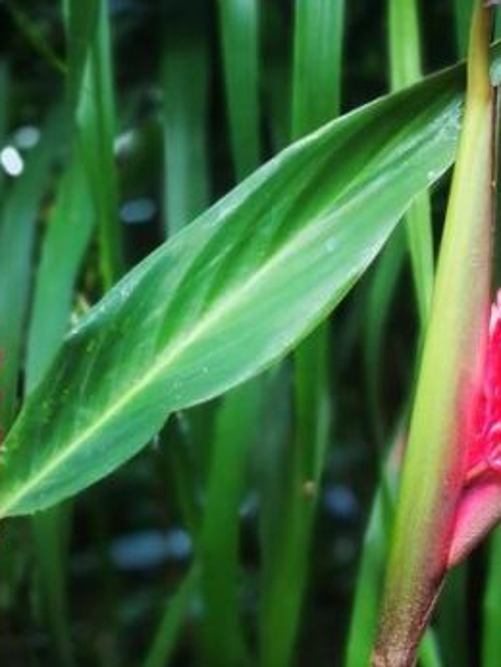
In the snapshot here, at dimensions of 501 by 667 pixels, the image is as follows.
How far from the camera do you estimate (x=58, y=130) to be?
2.58 ft

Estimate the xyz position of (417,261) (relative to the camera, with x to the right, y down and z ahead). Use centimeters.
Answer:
(6, -3, 50)

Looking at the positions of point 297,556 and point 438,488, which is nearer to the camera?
point 438,488

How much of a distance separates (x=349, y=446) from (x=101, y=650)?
0.98 ft

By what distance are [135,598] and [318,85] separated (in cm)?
97

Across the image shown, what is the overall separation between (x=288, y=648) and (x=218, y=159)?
0.41 metres

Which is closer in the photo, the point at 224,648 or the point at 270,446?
the point at 224,648

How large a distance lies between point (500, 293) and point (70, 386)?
126 millimetres

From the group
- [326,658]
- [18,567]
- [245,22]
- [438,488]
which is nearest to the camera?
[438,488]

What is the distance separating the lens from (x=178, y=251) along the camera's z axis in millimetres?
379

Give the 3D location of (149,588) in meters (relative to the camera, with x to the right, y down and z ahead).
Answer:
(-0.11, 0.28, 1.44)

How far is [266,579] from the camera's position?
2.23ft

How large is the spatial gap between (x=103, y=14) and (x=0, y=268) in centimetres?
19

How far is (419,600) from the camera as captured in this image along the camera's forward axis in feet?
1.12

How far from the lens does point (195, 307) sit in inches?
14.8

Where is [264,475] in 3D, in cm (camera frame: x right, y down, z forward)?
(1, 8, 78)

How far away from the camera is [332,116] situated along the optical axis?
50 centimetres

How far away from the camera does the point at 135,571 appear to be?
1500mm

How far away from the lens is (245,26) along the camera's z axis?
22.3 inches

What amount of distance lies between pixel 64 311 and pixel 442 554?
0.32 metres

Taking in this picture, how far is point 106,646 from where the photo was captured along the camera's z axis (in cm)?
103

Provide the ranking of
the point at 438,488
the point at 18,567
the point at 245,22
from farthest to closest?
1. the point at 18,567
2. the point at 245,22
3. the point at 438,488

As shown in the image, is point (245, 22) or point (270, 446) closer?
point (245, 22)
